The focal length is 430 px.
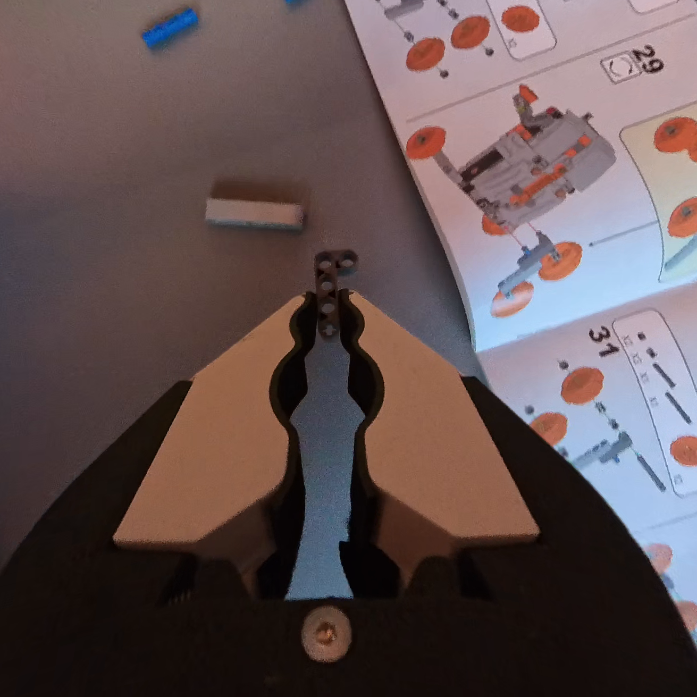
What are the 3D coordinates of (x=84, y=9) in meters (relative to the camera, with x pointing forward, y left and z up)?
(0.173, 0.112, 0.144)

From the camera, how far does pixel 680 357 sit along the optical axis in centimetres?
16.4

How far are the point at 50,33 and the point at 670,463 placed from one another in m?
0.30

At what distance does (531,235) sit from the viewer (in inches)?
6.08

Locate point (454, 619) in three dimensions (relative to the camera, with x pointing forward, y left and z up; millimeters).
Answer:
(53, -13, -32)

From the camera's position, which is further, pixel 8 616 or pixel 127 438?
pixel 127 438

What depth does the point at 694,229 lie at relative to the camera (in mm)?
155

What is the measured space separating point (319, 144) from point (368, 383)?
11.7 cm

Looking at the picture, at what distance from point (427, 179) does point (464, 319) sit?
0.06 meters

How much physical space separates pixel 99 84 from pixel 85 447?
15.2 centimetres

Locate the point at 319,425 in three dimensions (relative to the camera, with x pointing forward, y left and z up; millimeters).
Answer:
(173, 12, -30)

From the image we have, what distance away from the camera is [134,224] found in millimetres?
173

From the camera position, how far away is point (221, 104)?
17.3 centimetres

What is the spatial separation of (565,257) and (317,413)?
10.9cm

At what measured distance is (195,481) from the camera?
0.07 meters

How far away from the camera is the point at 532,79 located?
165mm

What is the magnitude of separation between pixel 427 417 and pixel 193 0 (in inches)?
7.82

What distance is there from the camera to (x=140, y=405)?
174 millimetres

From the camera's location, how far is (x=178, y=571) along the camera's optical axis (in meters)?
0.06
